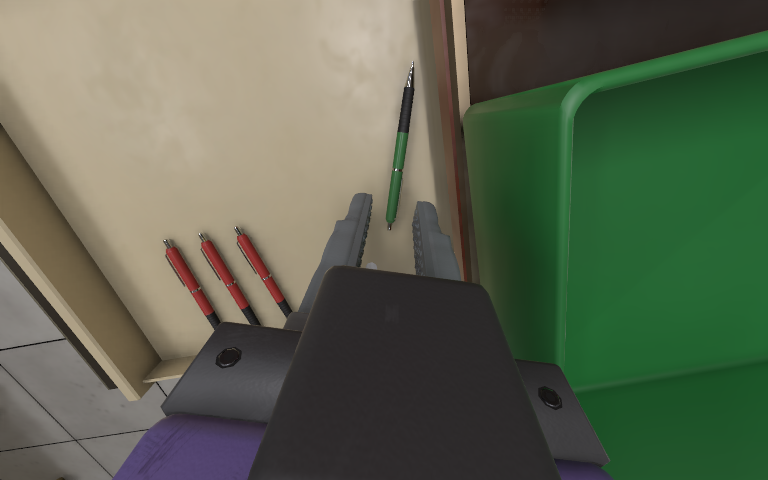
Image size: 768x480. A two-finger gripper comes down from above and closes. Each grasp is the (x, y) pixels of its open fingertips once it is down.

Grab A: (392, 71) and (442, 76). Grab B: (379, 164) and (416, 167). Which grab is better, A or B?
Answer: B

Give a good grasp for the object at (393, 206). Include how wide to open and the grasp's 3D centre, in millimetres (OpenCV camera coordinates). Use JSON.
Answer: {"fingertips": [[381, 153], [416, 157]], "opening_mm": 32, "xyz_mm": [13, -75, 241]}

